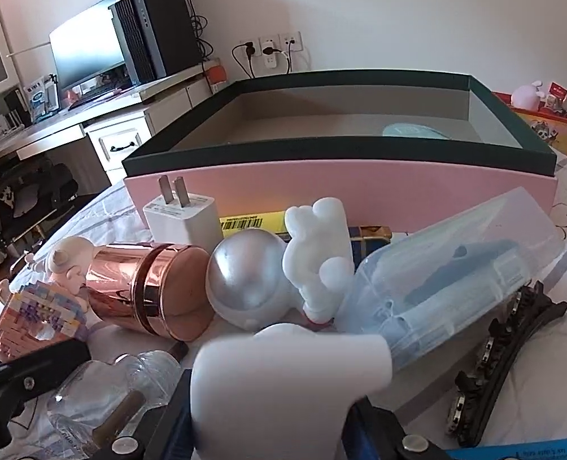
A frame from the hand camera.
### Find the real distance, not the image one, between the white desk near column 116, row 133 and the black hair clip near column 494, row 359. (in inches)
About 48.6 inches.

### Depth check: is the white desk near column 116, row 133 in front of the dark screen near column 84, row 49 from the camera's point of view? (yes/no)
Yes.

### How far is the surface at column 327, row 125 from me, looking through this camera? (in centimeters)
About 36.3 centimeters.

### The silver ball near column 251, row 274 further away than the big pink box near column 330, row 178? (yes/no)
No.

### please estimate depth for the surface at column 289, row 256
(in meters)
About 0.131 meters.

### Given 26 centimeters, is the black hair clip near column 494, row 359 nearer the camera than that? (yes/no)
Yes.

